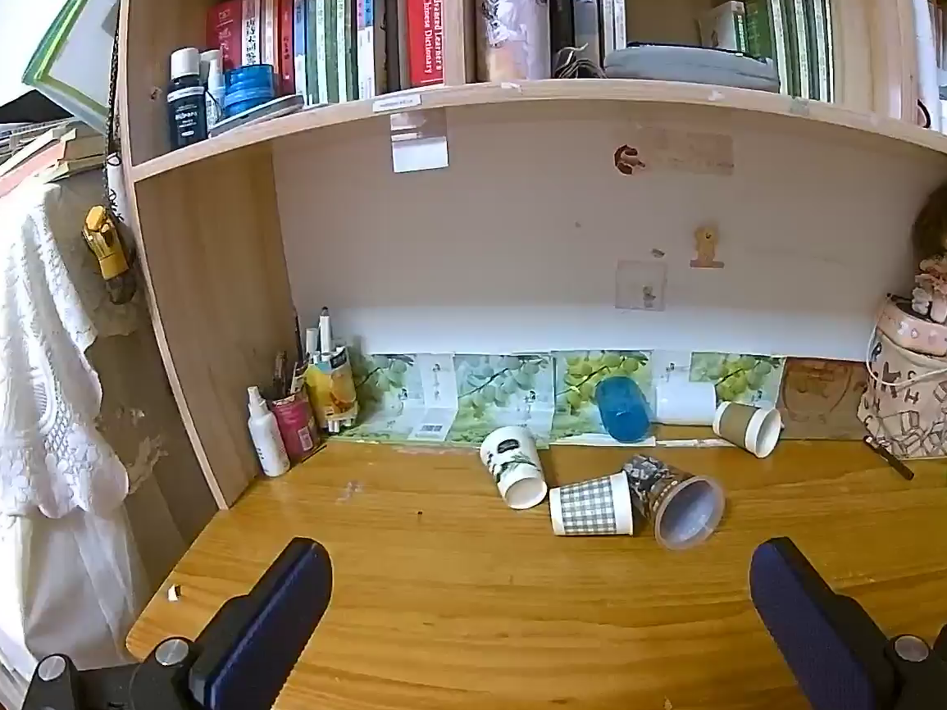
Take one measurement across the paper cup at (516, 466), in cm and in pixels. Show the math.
True size ~ 10.7 cm
Edges: (498, 429), (535, 504)
Size in pixels = sqrt((535 - 498)**2 + (504 - 429)**2) = 84 px
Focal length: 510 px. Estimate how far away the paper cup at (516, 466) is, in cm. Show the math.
Distance from the camera = focal length * true size / size in pixels = 510 * 10.7 / 84 = 65.0 cm
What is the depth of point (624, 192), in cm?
65.4
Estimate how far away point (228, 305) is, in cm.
59.7
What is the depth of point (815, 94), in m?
0.424
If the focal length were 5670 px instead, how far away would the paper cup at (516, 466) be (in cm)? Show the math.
Distance from the camera = focal length * true size / size in pixels = 5670 * 10.7 / 84 = 722.2 cm
